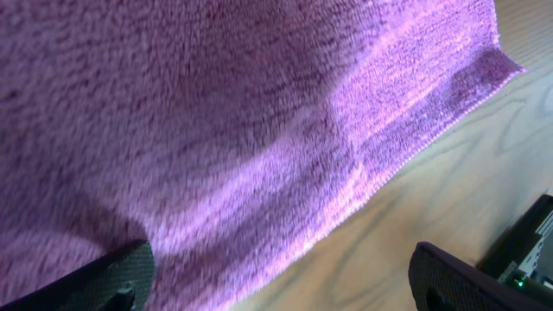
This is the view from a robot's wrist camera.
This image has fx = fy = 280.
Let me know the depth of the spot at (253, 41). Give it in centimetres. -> 10 centimetres.
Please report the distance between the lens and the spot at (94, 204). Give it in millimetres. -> 85 millimetres.
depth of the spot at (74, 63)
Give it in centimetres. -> 7 centimetres.
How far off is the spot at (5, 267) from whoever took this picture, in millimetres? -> 78 millimetres.
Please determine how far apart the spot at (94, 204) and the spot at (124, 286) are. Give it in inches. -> 1 inch.
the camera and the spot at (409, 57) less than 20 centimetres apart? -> Yep.
